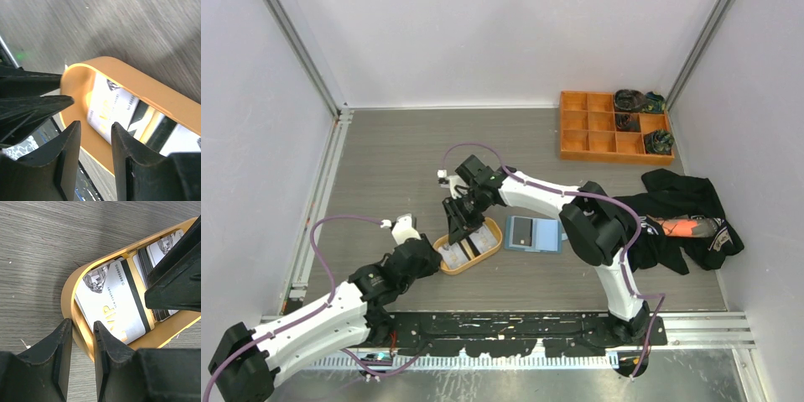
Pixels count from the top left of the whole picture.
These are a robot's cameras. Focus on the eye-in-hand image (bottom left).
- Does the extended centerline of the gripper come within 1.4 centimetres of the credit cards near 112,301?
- no
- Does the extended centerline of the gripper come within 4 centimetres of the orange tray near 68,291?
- yes
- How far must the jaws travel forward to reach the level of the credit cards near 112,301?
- about 3.8 centimetres
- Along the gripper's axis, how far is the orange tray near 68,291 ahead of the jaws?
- about 2.2 centimetres
